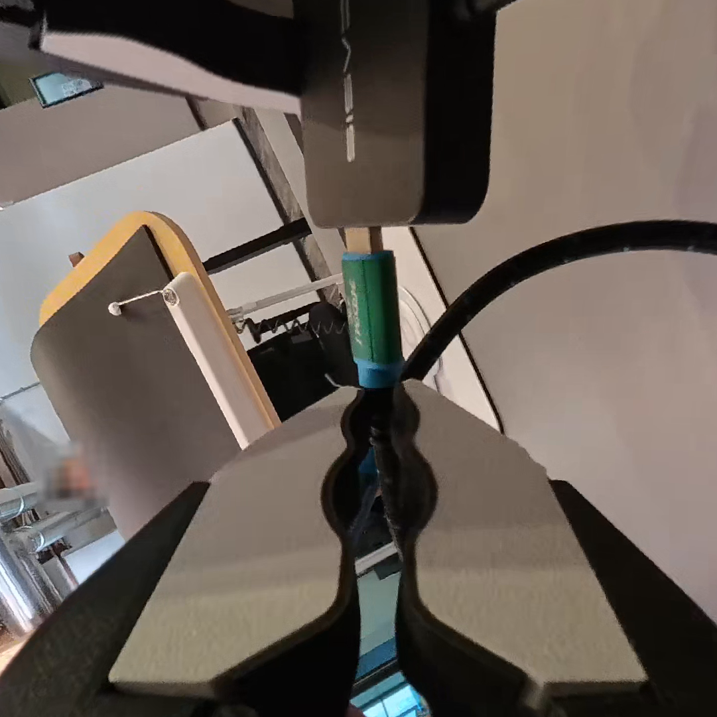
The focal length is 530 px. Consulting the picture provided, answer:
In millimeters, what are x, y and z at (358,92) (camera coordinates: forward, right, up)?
(111, 0, 50)

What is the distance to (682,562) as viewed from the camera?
248 mm

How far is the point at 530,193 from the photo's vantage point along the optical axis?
25.2cm

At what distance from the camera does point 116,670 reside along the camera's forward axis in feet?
0.199

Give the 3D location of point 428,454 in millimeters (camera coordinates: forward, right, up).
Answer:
(98, 13, -19)

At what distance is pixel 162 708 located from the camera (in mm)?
56

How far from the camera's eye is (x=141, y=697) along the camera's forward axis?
0.189ft

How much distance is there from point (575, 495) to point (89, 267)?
0.474 metres

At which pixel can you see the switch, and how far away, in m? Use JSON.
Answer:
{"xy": [385, 100], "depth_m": 0.102}

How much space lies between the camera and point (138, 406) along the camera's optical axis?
48.7 centimetres

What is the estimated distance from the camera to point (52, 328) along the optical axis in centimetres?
52.6

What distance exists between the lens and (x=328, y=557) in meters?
0.076
